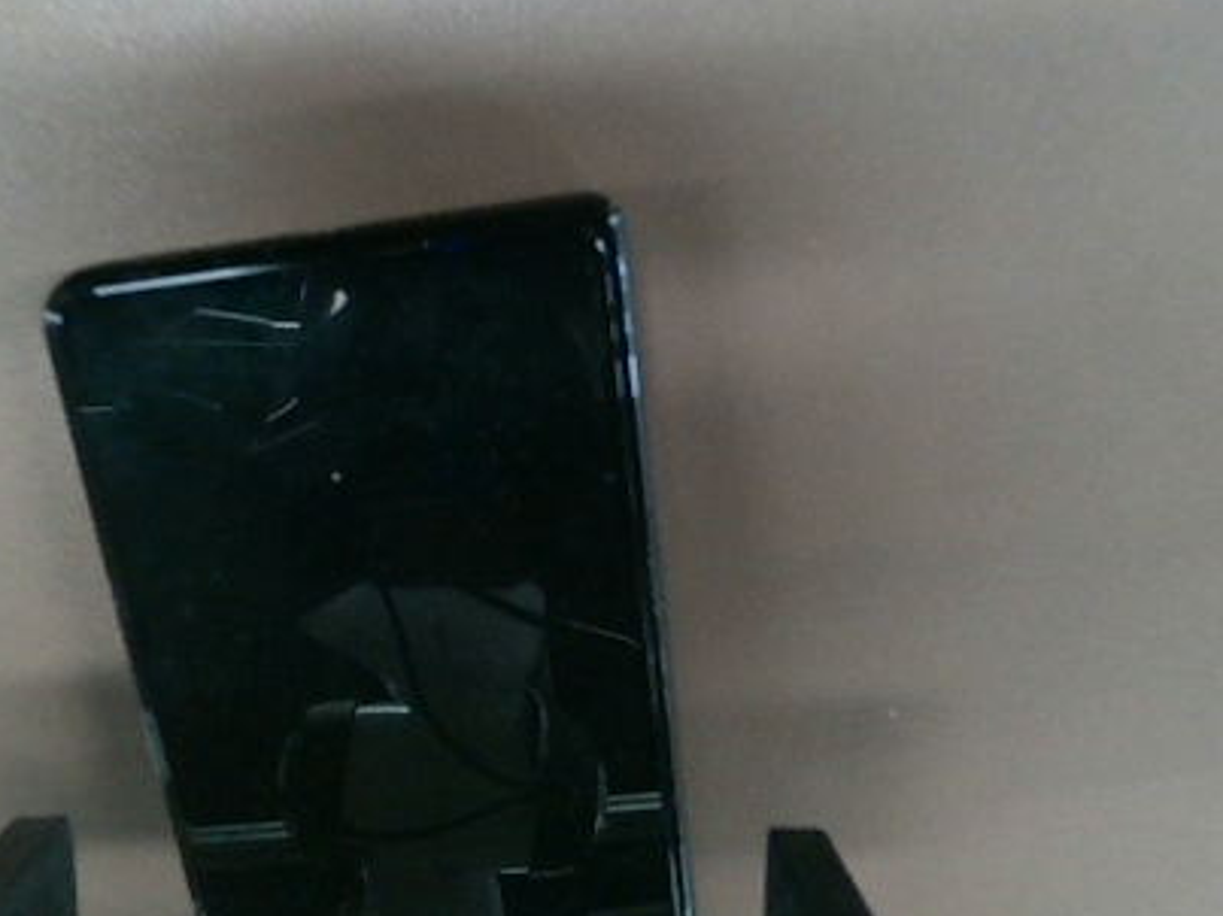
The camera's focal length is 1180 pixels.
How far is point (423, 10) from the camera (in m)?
0.139
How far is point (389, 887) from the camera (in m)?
0.157
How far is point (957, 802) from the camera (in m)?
0.177
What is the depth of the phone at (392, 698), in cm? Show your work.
True span ≈ 6.7 cm
Edge pixels: (147, 725), (663, 669)
Span in pixels = √((663 − 147)² + (725 − 669)²) = 519 px
Depth = focal length × true span / span in pixels = 1180 × 6.7 / 519 = 15.2 cm
